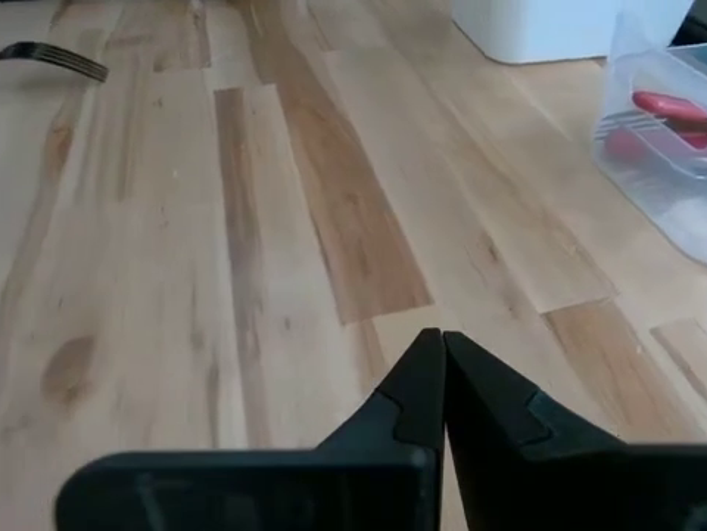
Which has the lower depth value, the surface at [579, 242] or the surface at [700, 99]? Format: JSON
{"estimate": "surface at [700, 99]"}
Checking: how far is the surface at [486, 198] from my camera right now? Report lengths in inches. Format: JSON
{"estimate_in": 10.6}
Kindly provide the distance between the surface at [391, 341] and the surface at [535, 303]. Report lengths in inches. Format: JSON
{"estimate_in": 2.8}
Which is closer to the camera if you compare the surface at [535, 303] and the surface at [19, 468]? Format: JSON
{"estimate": "surface at [19, 468]"}
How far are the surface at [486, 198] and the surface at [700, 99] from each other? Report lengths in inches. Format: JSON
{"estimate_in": 4.4}
